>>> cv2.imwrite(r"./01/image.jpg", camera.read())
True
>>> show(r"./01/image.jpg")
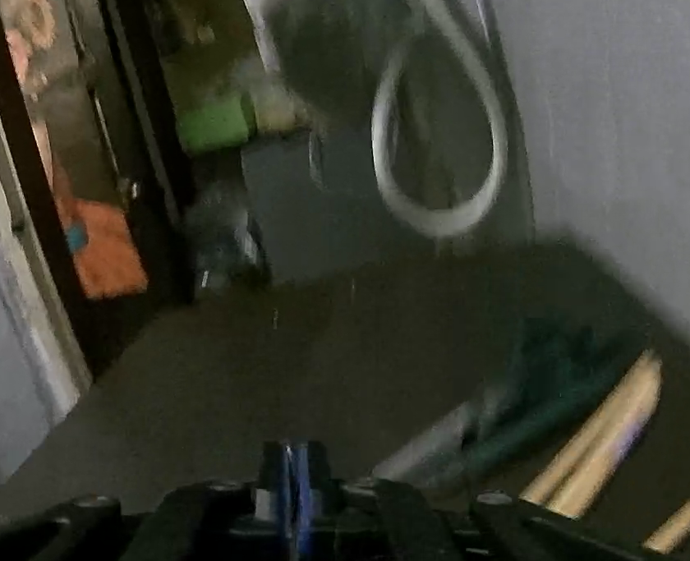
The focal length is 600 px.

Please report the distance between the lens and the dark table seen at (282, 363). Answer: 481 millimetres
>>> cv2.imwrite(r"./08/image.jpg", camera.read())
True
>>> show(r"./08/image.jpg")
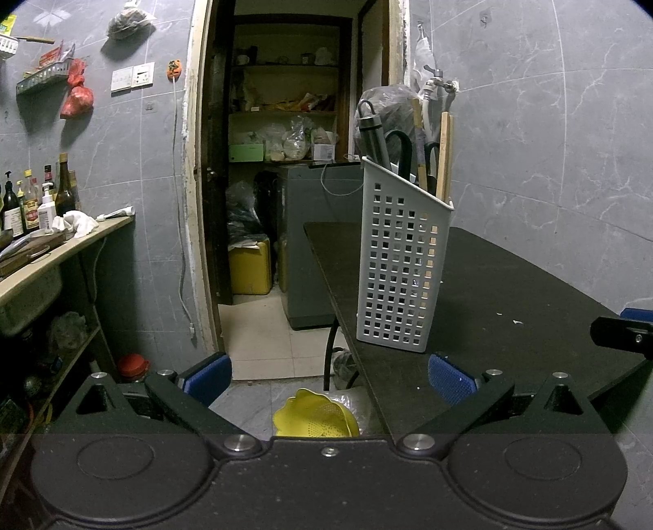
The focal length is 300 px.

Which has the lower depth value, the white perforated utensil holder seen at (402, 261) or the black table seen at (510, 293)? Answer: the white perforated utensil holder
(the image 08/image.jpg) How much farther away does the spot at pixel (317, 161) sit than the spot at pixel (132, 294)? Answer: 1042 millimetres
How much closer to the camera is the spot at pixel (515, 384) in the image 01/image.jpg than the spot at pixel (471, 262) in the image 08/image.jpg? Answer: 211 millimetres
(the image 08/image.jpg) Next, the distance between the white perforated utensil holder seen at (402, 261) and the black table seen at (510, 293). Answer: 278 millimetres
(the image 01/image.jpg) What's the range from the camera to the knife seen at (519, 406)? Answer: 326 millimetres
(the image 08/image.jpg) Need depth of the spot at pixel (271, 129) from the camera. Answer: 2019 millimetres
